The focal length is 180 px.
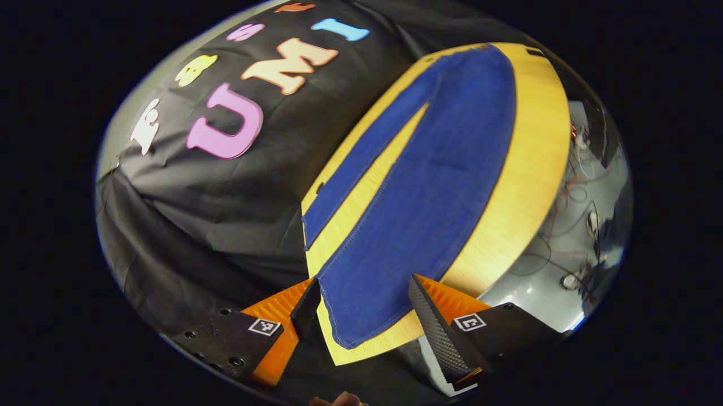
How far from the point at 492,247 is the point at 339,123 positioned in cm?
67.2

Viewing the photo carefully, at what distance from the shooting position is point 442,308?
8.6 centimetres

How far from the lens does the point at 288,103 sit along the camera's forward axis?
522mm

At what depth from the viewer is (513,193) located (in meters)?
0.138

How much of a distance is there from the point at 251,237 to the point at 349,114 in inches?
27.67

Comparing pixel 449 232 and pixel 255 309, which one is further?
pixel 449 232

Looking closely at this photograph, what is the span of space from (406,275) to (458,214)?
10.3 cm

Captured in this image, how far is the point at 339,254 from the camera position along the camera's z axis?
34.1cm

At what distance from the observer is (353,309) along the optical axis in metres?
0.235

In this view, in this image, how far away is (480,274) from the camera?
0.132 meters

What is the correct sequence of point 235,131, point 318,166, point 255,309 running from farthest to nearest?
point 318,166 → point 235,131 → point 255,309

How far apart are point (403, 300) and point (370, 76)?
817mm

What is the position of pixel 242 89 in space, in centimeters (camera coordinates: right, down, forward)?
(-44.7, -49.4, 42.3)

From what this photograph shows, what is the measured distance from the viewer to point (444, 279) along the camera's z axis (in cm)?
16.0

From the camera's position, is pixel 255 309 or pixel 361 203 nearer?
pixel 255 309

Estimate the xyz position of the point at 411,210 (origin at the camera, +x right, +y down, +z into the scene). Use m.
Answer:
(0.071, 0.008, 0.249)

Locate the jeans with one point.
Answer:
(428, 185)

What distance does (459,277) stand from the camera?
0.489 feet

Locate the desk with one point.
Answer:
(536, 164)
